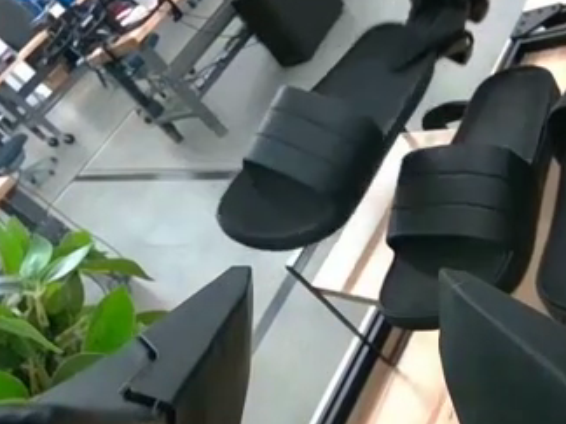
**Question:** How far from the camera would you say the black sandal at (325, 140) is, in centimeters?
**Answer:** Around 36.3cm

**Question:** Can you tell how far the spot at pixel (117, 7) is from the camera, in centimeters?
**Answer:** Around 363.5cm

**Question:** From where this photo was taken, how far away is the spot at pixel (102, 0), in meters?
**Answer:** Around 3.641m

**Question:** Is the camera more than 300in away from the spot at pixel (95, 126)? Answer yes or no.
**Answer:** No

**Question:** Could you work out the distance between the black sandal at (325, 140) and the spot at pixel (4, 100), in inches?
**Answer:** Around 164.7in

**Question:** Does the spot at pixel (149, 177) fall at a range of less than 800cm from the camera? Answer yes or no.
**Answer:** Yes

